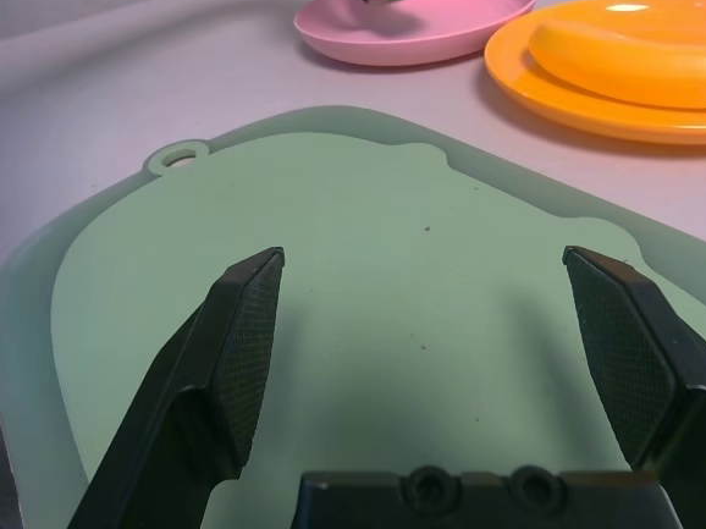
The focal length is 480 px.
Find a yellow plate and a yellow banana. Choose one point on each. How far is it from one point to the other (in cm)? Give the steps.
Yellow plate: pixel (688, 16), depth ≈ 32.5 cm
Yellow banana: pixel (615, 65), depth ≈ 25.2 cm
Gap in the image plane ≈ 10.5 cm
Depth gap = 32.5 − 25.2 = 7.3 cm
Total distance = √(gap in the image plane² + depth gap²) = √(10.5² + 7.3²) = 12.8 cm
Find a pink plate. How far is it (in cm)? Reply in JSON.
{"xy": [448, 21], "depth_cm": 39.6}
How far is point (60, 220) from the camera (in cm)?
24.6
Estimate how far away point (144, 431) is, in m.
0.070
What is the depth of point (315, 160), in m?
0.267
